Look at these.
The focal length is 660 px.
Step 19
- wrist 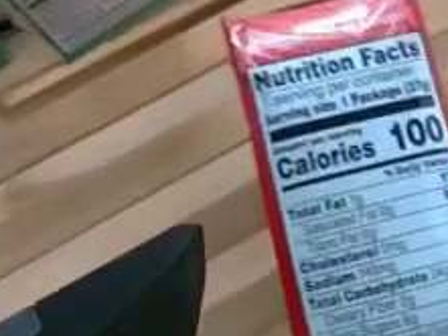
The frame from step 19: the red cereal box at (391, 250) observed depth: 123 mm
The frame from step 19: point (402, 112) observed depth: 128 mm
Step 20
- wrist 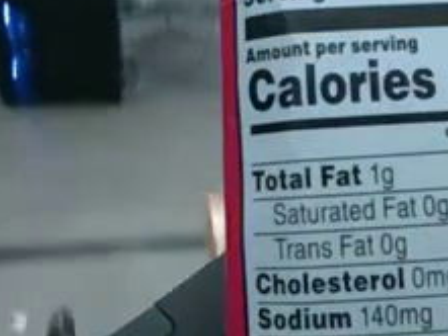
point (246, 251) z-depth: 69 mm
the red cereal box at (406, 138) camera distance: 67 mm
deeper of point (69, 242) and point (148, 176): point (148, 176)
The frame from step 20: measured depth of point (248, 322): 69 mm
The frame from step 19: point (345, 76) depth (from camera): 130 mm
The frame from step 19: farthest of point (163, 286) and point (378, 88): point (378, 88)
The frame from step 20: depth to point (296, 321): 68 mm
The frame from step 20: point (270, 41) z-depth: 70 mm
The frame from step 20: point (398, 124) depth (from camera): 67 mm
